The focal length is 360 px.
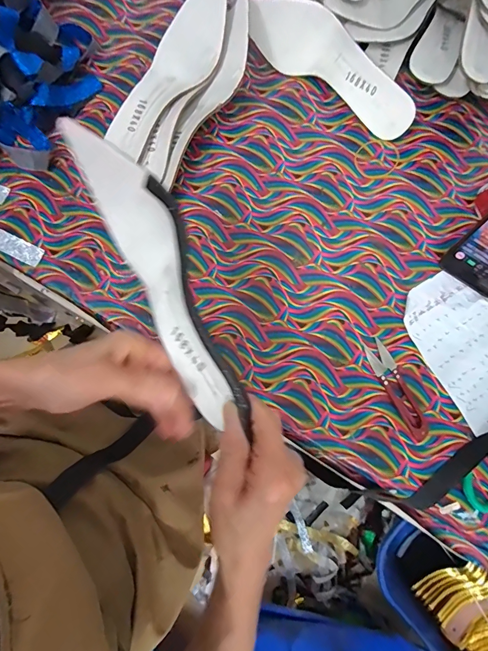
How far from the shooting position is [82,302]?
43.0 cm

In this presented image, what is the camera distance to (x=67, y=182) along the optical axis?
0.47 meters

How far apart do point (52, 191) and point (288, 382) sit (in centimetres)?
37.9

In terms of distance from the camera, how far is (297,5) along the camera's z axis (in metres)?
0.43

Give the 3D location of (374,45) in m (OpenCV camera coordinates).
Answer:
(0.172, -0.368, 0.471)

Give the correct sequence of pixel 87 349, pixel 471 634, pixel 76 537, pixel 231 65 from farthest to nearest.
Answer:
pixel 471 634, pixel 231 65, pixel 76 537, pixel 87 349

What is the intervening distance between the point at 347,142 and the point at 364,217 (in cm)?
10.6

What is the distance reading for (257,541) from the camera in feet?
0.86

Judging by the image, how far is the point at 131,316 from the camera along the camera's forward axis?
1.383 ft

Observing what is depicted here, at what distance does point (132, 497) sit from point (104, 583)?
0.349ft

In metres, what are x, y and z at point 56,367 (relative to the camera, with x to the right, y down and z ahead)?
(-0.144, 0.032, 0.275)

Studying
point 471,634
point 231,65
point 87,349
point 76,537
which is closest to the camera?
point 87,349

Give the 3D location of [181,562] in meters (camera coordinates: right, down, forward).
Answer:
(-0.080, 0.304, 0.459)

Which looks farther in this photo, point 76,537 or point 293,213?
point 293,213

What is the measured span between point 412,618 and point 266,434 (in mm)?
1001

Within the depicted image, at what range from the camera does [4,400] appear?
0.970 feet

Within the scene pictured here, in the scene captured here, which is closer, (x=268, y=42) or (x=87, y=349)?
(x=87, y=349)

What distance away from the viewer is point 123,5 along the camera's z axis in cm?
51.0

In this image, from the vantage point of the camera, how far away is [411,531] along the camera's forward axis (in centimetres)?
100.5

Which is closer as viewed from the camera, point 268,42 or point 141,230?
point 141,230

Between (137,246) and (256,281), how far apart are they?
0.17 metres

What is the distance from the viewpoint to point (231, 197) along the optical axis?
45.0 cm

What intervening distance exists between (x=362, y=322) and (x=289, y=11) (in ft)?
1.27
